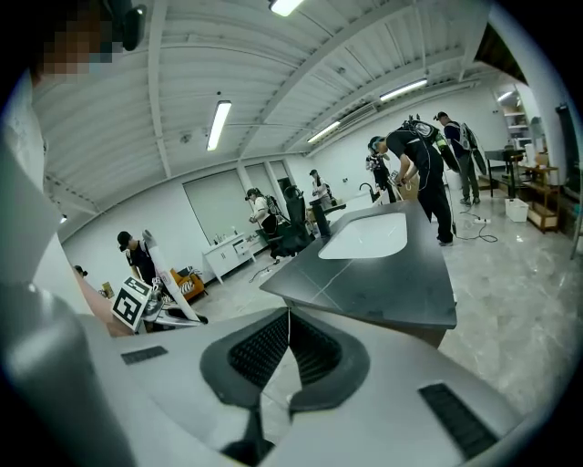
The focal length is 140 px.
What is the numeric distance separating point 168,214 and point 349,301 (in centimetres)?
368.8

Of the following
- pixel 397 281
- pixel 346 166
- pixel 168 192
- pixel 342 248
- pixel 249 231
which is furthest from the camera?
pixel 346 166

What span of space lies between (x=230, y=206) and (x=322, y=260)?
11.632ft

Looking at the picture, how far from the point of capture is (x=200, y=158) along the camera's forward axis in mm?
2639

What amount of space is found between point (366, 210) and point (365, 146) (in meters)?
4.331

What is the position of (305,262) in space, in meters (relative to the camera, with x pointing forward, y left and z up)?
(0.481, -0.050, -0.086)

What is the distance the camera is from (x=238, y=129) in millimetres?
2378

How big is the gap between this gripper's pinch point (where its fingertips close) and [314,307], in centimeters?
18.8

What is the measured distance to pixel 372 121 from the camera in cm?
309.2

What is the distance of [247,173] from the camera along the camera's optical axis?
12.101ft

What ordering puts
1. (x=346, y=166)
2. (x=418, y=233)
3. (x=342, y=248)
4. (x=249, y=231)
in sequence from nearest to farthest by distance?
(x=418, y=233) < (x=342, y=248) < (x=249, y=231) < (x=346, y=166)

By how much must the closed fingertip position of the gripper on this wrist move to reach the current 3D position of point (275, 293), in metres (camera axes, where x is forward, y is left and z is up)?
(0.264, 0.038, -0.102)

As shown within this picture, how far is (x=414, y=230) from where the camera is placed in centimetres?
35.2

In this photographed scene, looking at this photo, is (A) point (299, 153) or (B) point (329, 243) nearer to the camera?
(B) point (329, 243)

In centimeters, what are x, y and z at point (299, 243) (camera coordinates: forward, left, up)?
(166.1, -9.4, -6.2)

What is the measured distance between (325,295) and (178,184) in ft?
12.625

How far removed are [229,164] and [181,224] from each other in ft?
6.577

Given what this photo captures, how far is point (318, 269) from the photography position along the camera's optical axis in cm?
39.8

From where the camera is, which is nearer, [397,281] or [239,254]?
[397,281]

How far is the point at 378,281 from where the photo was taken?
0.250m

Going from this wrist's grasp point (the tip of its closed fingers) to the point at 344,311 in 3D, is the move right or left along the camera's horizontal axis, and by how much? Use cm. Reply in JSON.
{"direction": "right", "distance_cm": 10.3}

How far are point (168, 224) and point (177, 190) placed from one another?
83.3cm

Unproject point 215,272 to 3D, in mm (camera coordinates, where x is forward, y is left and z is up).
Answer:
(2697, 1628, -733)

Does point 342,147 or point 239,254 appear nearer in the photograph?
point 239,254

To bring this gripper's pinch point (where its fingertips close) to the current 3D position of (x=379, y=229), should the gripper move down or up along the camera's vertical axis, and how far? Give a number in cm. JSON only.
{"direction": "up", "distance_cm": 9.2}

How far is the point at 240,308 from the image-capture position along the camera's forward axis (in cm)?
166.6

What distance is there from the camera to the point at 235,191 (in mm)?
3512
